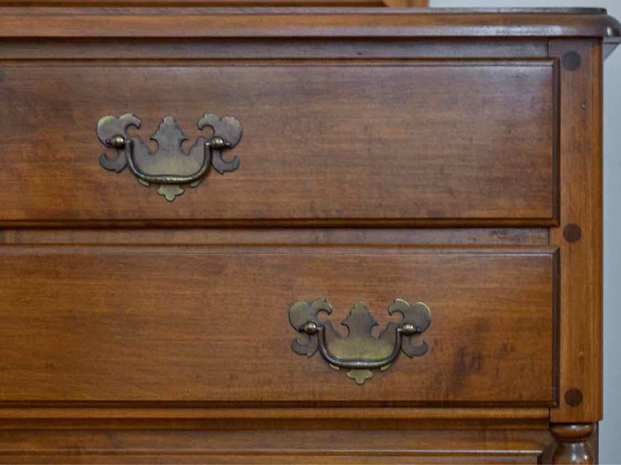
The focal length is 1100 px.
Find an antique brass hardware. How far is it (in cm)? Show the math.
Location: (168, 152)
Opposite edges: (103, 153), (238, 160)
Size in the image = √((238 − 103)² + (160 − 153)²) = 135 px
True size ≈ 10.9 cm
Depth = focal length × true size ÷ size in the image = 1100 × 10.9 ÷ 135 = 88.8 cm
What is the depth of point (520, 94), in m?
0.877
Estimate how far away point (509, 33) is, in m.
0.871
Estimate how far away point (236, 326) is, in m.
0.886
